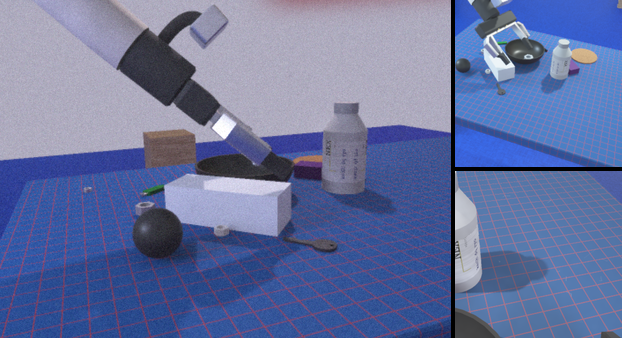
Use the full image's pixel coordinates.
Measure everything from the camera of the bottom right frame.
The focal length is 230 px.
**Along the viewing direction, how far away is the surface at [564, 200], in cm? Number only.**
36.8

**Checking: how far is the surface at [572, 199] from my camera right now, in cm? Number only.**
37.3

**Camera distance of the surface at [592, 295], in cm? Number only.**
23.8

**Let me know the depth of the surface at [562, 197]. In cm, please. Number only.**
37.5

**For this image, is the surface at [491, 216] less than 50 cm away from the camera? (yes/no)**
yes

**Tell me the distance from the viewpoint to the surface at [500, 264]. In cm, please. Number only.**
25.4

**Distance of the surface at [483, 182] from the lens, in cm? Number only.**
38.4

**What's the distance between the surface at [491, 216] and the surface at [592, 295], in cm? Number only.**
17.4

